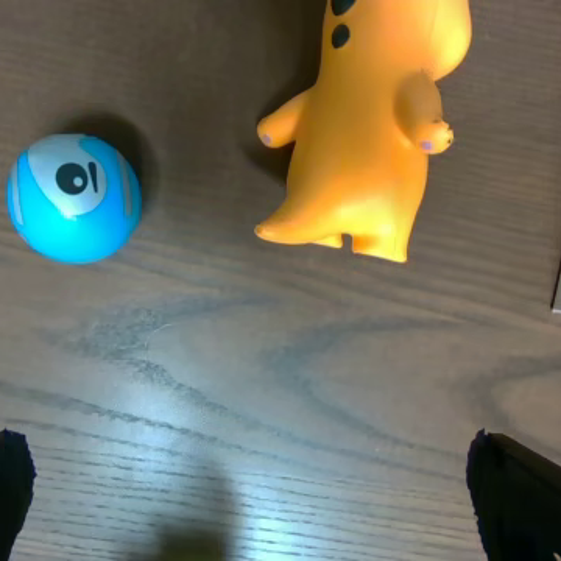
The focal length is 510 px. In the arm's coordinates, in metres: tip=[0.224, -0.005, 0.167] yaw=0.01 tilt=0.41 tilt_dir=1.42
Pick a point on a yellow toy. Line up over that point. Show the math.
Yellow toy: pixel (366, 131)
Spot straight below the gripper: (221, 326)
Gap right in the picture: about 0.058 m
Gap up in the picture: about 0.089 m
Picture right, in the arm's axes = (cos(yaw), sin(yaw)) = (cos(0.01), sin(0.01)) = (1.000, 0.010)
Picture up, in the arm's axes = (-sin(yaw), cos(yaw)) = (-0.010, 1.000)
Move = gap right * picture right + gap up * picture up = 0.058 * (1.000, 0.010) + 0.089 * (-0.010, 1.000) = (0.057, 0.090) m
Goal = tip + move = (0.224, -0.005) + (0.057, 0.090) = (0.281, 0.085) m
Length of the move = sqrt(0.057^2 + 0.090^2) = 0.107 m
Already lined up (within 0.02 m)? 0.107 >= 0.02, so no
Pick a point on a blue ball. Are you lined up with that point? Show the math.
Blue ball: pixel (74, 194)
Spot straight below the gripper: (221, 326)
Gap right in the picture: about -0.061 m
Gap up in the picture: about 0.063 m
Picture right, in the arm's axes = (cos(yaw), sin(yaw)) = (cos(0.01), sin(0.01)) = (1.000, 0.010)
Picture up, in the arm's axes = (-sin(yaw), cos(yaw)) = (-0.010, 1.000)
Move = gap right * picture right + gap up * picture up = -0.061 * (1.000, 0.010) + 0.063 * (-0.010, 1.000) = (-0.062, 0.062) m
Goal = tip + move = (0.224, -0.005) + (-0.062, 0.062) = (0.162, 0.057) m
Length of the move = sqrt((-0.062)^2 + 0.062^2) = 0.088 m
Lined up (within 0.02 m)? 0.088 >= 0.02, so no
